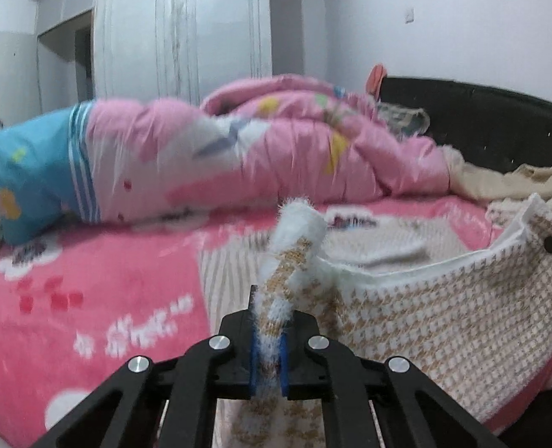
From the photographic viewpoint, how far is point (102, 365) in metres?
0.227

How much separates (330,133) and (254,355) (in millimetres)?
584

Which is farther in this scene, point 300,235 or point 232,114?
point 232,114

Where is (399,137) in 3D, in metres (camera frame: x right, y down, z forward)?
(0.475, -0.335, 0.882)

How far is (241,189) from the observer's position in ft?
1.791

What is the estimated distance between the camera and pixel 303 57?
2377 millimetres

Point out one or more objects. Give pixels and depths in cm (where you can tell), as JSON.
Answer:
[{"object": "houndstooth sweater", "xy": [436, 320]}, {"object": "pink bedsheet", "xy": [56, 299], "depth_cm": 31.5}]

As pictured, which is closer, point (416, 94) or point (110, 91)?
point (416, 94)

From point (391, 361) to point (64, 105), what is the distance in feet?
11.379

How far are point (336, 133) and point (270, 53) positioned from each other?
1766 millimetres

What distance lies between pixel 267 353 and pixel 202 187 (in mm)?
480

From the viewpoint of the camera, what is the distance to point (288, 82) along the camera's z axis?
68.6 cm

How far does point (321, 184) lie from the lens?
0.600 m

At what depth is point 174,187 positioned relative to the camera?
51.3cm

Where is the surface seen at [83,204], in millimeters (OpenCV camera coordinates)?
(-463, -50, 501)

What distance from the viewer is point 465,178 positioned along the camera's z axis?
2.044ft

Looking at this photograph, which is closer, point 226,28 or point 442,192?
point 442,192

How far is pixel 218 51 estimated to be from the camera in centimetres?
178.4
